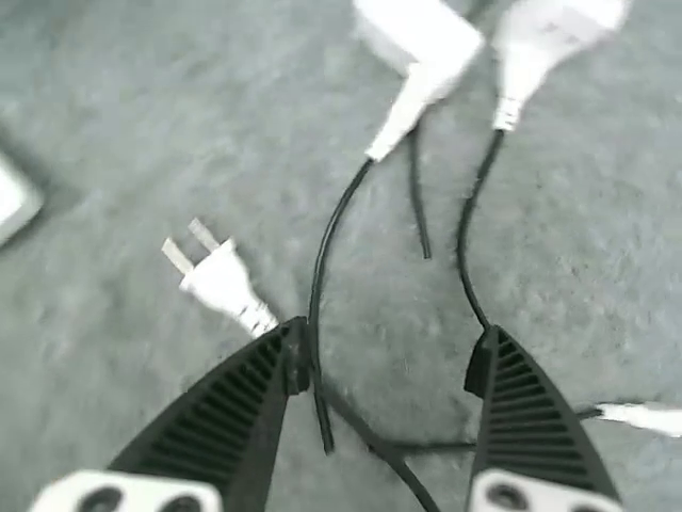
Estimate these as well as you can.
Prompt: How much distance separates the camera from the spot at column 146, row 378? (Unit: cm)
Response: About 18.6cm.

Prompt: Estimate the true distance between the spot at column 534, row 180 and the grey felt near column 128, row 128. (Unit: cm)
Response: My estimate is 18.5cm.

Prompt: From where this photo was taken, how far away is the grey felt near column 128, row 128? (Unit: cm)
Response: Roughly 18.5cm from the viewpoint.

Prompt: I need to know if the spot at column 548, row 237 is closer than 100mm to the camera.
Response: Nope

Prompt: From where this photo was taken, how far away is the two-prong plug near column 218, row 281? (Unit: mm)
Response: It's 190mm away.

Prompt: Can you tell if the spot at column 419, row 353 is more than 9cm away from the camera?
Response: Yep

